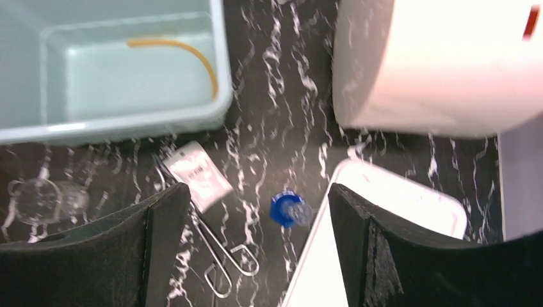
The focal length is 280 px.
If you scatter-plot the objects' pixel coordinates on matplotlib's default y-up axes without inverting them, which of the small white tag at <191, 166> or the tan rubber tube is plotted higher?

the small white tag

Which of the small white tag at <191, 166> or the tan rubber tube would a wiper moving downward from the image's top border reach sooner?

the tan rubber tube

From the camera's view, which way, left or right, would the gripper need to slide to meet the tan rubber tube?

left

